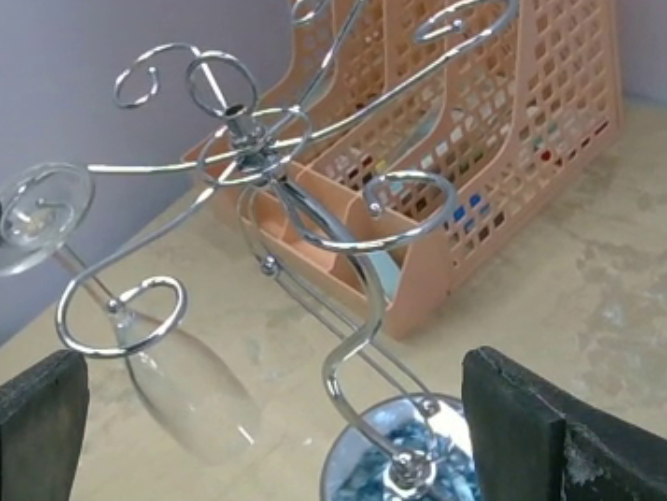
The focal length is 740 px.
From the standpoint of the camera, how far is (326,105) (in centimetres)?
81.8

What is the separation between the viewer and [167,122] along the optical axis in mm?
930

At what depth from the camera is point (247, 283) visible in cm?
76.7

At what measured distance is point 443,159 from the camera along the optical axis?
0.72m

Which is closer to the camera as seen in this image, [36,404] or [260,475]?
[36,404]

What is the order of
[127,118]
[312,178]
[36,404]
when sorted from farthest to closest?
[127,118], [312,178], [36,404]

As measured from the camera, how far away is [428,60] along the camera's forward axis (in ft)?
2.53

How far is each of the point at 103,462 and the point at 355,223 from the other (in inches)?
12.58

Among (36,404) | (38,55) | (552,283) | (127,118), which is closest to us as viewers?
(36,404)

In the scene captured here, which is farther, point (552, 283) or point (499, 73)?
point (499, 73)

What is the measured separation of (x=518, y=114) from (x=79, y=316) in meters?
0.52

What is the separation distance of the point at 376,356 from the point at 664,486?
0.57 metres

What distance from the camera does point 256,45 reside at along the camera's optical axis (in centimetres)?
97.5

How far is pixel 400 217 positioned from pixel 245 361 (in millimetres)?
203

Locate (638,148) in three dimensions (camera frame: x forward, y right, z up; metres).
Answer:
(0.724, 0.289, 0.096)

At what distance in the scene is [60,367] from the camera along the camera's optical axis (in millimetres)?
128

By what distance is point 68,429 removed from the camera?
131 millimetres

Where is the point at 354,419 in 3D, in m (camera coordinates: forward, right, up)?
(0.508, 0.014, -0.117)

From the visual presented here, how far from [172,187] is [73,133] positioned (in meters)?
0.15

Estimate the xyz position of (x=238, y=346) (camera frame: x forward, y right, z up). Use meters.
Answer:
(0.707, -0.093, -0.094)

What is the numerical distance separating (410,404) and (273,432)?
0.12m

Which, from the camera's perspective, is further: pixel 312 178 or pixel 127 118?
pixel 127 118

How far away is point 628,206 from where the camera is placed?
2.209ft
